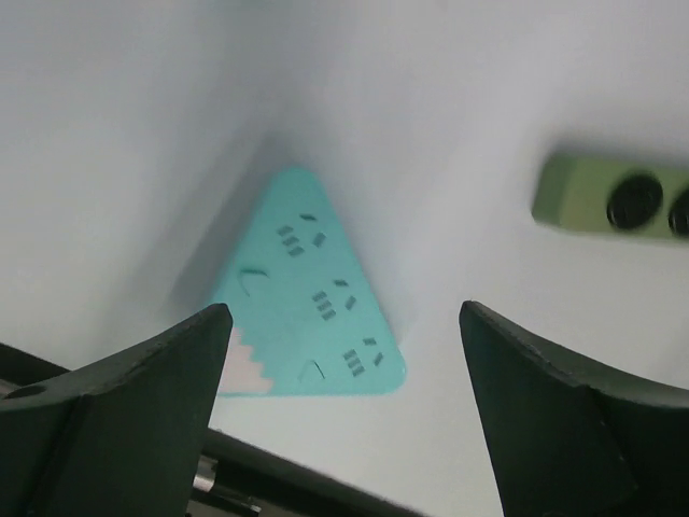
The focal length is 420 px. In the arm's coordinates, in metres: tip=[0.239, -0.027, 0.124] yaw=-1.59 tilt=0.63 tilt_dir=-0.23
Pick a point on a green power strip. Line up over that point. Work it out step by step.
Green power strip: at (589, 194)
Going straight down, the gripper lands at: (318, 247)
Error right in the image: about 0.160 m
Error up in the image: about 0.024 m
Image right, in the arm's axes = (cos(yaw), sin(yaw)) = (cos(-1.59), sin(-1.59)) = (-0.019, -1.000)
Image up, in the arm's axes = (-sin(yaw), cos(yaw)) = (1.000, -0.019)
Move = error right * image right + error up * image up = 0.160 * (-0.019, -1.000) + 0.024 * (1.000, -0.019) = (0.021, -0.160) m
New position = tip + move = (0.239, -0.027) + (0.021, -0.160) = (0.260, -0.187) m
Distance to move = sqrt(0.021^2 + (-0.160)^2) = 0.161 m
Already lined up (within 0.02 m)? 0.161 >= 0.02, so no
